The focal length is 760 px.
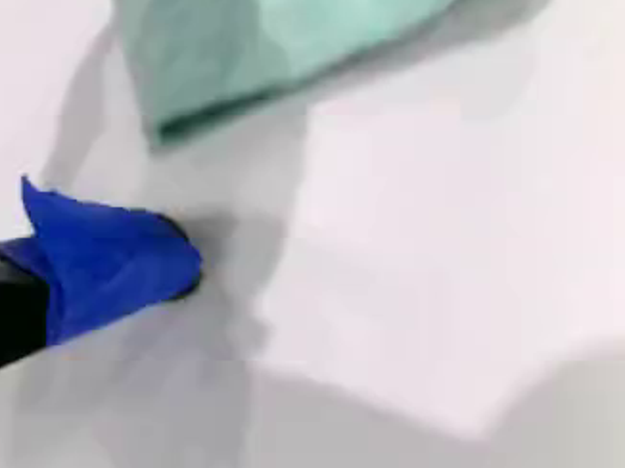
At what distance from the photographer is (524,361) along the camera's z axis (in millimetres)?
75

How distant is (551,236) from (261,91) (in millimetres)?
35

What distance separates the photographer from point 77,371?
99 millimetres

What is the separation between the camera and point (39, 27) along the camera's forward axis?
0.331ft

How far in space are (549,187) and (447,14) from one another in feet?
0.07

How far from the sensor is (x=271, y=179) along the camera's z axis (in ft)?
0.29

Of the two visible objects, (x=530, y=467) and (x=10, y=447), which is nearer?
(x=530, y=467)

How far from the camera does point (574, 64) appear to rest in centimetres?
7.4

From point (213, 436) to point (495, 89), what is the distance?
0.165ft

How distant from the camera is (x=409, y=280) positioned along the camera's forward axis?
8.0cm

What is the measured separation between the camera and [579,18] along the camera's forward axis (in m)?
0.07

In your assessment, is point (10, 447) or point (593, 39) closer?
point (593, 39)

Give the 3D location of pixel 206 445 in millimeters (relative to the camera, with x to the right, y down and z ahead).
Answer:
(-13, 26, 91)

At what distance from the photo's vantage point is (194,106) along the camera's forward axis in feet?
0.29

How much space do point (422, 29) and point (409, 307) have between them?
2.8 centimetres

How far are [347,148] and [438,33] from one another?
0.047 feet

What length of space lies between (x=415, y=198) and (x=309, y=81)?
0.058 ft

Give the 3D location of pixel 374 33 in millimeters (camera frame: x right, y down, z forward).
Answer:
(6, -20, 78)

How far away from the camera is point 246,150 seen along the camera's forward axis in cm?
8.9

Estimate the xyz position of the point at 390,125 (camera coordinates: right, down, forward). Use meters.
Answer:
(0.008, -0.011, 0.082)
